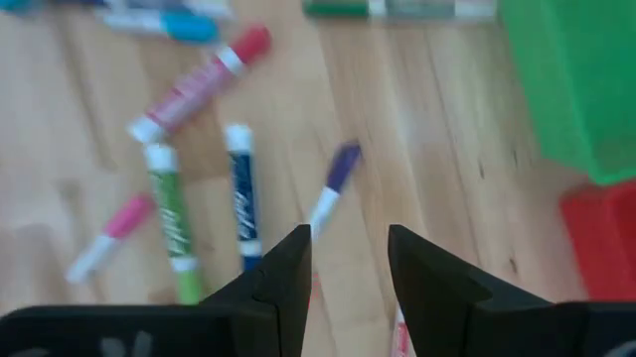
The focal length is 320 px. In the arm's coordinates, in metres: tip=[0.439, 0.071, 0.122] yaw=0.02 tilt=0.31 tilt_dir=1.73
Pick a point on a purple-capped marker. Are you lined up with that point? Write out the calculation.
Purple-capped marker: pixel (333, 183)
Where the gripper would land: (341, 196)
Offset right in the picture ≈ -0.006 m
Offset up in the picture ≈ 0.009 m
Picture right, in the arm's axes = (cos(yaw), sin(yaw)) = (cos(0.02), sin(0.02)) = (1.000, 0.020)
Picture up, in the arm's axes = (-sin(yaw), cos(yaw)) = (-0.020, 1.000)
Move = offset right × picture right + offset up × picture up = -0.006 × (1.000, 0.020) + 0.009 × (-0.020, 1.000) = (-0.006, 0.009) m
Goal = tip + move = (0.439, 0.071) + (-0.006, 0.009) = (0.433, 0.080) m
Distance to move = √((-0.006)² + 0.009²) = 0.011 m
Lined up (within 0.02 m)? 0.011 < 0.02, so yes
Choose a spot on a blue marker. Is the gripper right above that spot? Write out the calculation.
Blue marker: pixel (241, 193)
Where the gripper would land: (341, 196)
Offset right in the picture ≈ -0.070 m
Offset up in the picture ≈ 0.002 m
Picture right, in the arm's axes = (cos(yaw), sin(yaw)) = (cos(0.02), sin(0.02)) = (1.000, 0.020)
Picture up, in the arm's axes = (-sin(yaw), cos(yaw)) = (-0.020, 1.000)
Move = offset right × picture right + offset up × picture up = -0.070 × (1.000, 0.020) + 0.002 × (-0.020, 1.000) = (-0.070, 0.001) m
Goal = tip + move = (0.439, 0.071) + (-0.070, 0.001) = (0.369, 0.072) m
Distance to move = √((-0.070)² + 0.001²) = 0.070 m
Lined up (within 0.02 m)? 0.070 ≥ 0.02, so no
